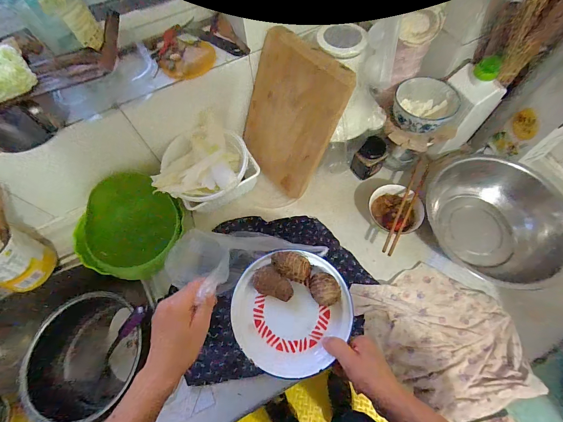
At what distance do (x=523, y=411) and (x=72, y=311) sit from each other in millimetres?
903

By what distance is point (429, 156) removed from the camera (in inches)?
25.89

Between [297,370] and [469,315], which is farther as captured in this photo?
[469,315]

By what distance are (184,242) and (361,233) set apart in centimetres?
36.8

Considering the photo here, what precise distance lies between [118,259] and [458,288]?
677mm

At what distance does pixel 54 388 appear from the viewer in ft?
1.945

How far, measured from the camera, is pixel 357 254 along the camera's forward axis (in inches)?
23.37

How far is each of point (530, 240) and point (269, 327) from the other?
0.559 metres

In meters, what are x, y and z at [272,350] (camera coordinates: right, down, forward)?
(-0.012, 0.184, 0.371)

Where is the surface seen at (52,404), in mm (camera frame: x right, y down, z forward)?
(-474, 401, 582)

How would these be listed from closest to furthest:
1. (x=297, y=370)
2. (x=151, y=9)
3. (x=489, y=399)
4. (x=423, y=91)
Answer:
(x=297, y=370) < (x=489, y=399) < (x=151, y=9) < (x=423, y=91)

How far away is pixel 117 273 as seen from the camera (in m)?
0.553

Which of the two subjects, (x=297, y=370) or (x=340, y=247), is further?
(x=340, y=247)

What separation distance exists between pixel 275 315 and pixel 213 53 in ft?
1.546

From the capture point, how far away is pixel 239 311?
0.387 metres

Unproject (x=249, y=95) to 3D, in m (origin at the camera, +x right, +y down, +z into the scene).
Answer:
(-0.066, -0.242, 0.590)

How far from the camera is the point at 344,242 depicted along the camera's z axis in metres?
0.606

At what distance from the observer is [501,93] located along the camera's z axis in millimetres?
523

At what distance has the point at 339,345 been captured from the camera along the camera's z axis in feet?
1.153

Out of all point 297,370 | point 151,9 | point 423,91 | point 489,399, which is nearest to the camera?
point 297,370

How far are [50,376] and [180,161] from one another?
1.742ft

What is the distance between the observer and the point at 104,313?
681mm
